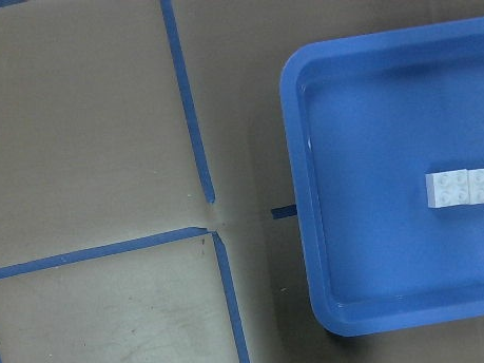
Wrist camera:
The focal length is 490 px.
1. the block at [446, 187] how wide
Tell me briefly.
0.037 m
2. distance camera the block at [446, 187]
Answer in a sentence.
The depth is 0.456 m.
